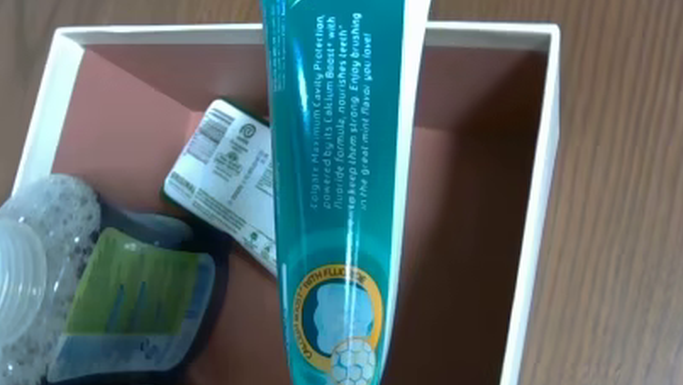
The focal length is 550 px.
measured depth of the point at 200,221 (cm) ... 25.7
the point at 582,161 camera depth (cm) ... 22.7
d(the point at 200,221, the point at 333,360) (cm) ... 19.5
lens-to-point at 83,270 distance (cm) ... 18.2
